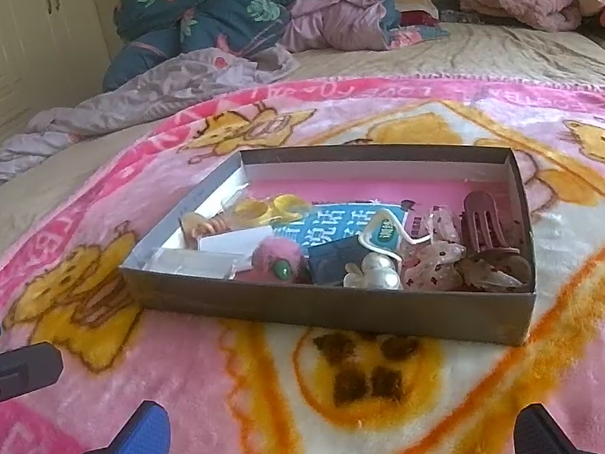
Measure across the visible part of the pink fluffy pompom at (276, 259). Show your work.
Real size: about 3.6 cm
Edges: (252, 256), (301, 263)
Size in the image = sqrt((301 - 252)^2 + (263 - 256)^2) = 49 px
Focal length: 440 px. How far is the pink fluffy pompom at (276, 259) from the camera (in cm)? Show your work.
Distance = focal length * real size / size in the image = 440 * 3.6 / 49 = 32.3 cm
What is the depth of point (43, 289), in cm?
38.0
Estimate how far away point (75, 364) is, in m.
0.29
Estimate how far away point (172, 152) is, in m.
0.62
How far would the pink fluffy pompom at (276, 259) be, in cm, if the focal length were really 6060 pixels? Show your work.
Distance = focal length * real size / size in the image = 6060 * 3.6 / 49 = 445.2 cm
